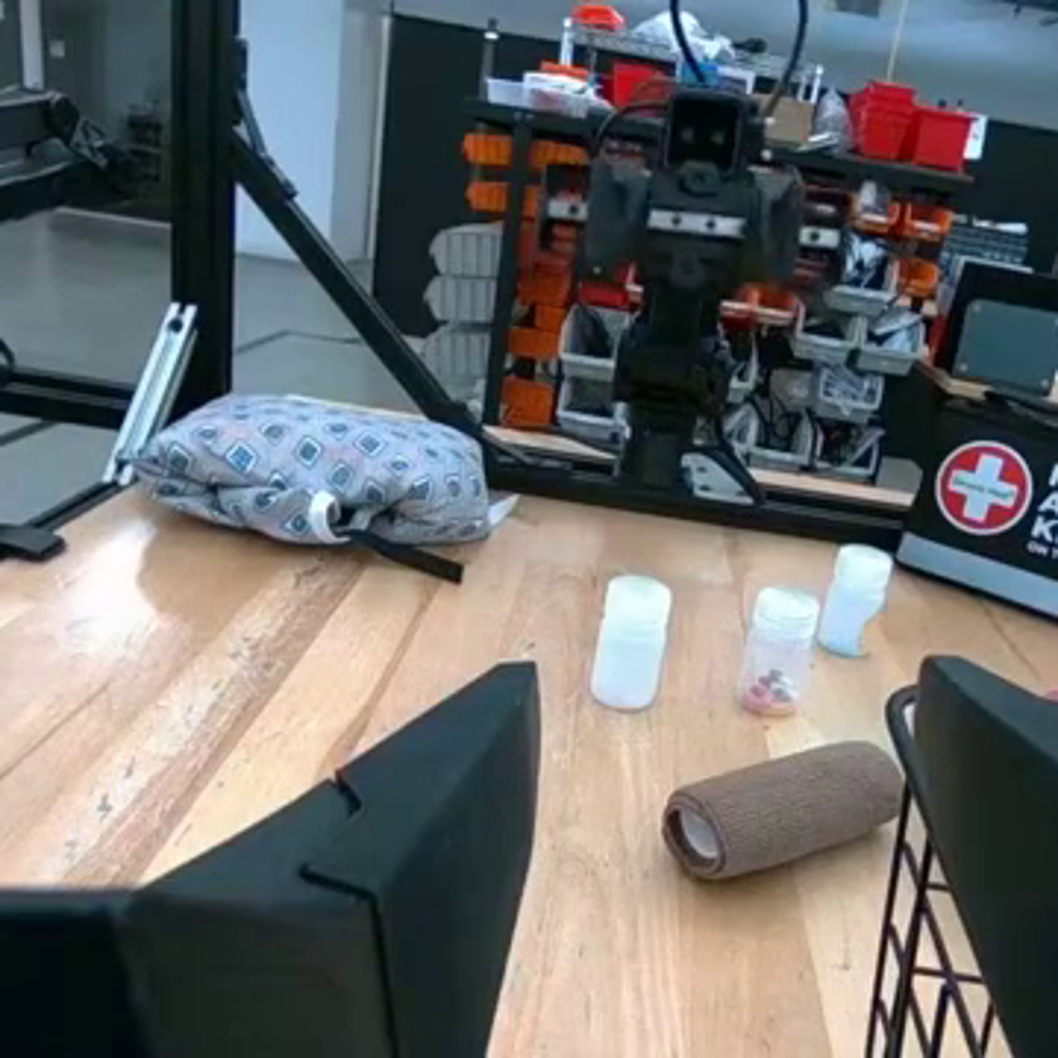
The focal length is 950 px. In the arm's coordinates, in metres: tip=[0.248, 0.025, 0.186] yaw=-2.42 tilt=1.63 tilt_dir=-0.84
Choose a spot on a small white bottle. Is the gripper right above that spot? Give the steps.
Small white bottle: at (639, 601)
Going straight down, the gripper lands: below the image
Offset right in the image ≈ 0.006 m
Offset up in the image ≈ 0.332 m
Image right, in the arm's axes = (cos(yaw), sin(yaw)) = (cos(-2.42), sin(-2.42)) = (-0.751, -0.661)
Image up, in the arm's axes = (-sin(yaw), cos(yaw)) = (0.661, -0.751)
Move = offset right · image right + offset up · image up = 0.006 · (-0.751, -0.661) + 0.332 · (0.661, -0.751) = (0.215, -0.253) m
Goal = tip + move = (0.248, 0.025) + (0.215, -0.253) = (0.463, -0.228) m
Length of the move = √(0.215² + (-0.253)²) = 0.332 m
Lined up (within 0.02 m)? 0.332 ≥ 0.02, so no
